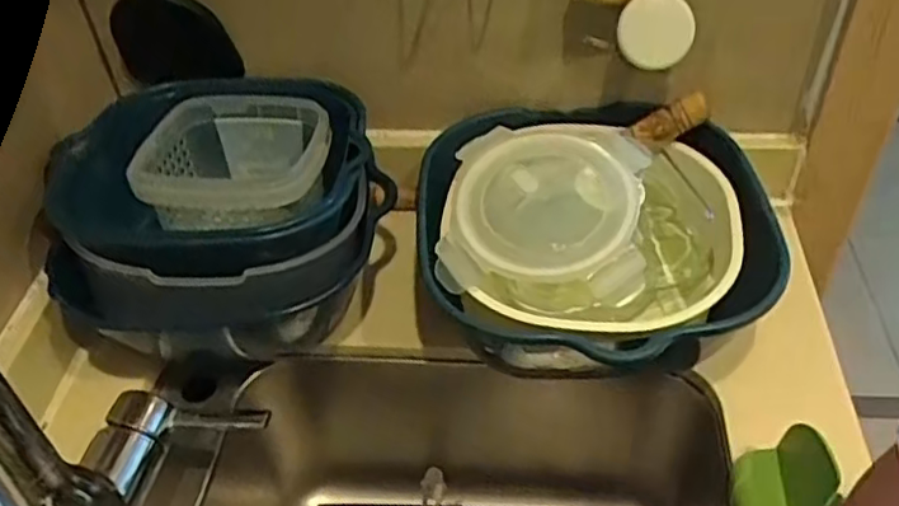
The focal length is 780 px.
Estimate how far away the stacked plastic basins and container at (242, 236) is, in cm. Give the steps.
Endpoints: (42, 205), (395, 205)
Physical span ~ 26.8 cm
Span in the image = 395 - 42 = 353 px
Distance from the camera = focal length * physical span / span in the image = 780 * 26.8 / 353 = 59.2 cm
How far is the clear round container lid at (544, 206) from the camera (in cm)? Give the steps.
Endpoints: (444, 207), (641, 206)
Physical span ~ 13.6 cm
Span in the image = sqrt((641 - 444)**2 + (207 - 206)**2) = 197 px
Distance from the camera = focal length * physical span / span in the image = 780 * 13.6 / 197 = 53.8 cm
